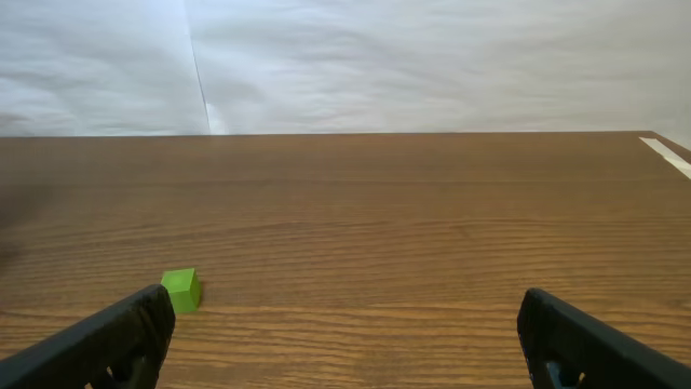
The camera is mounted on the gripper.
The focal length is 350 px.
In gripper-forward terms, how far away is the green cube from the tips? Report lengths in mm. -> Roughly 124 mm.
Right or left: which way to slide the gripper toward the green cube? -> Left.
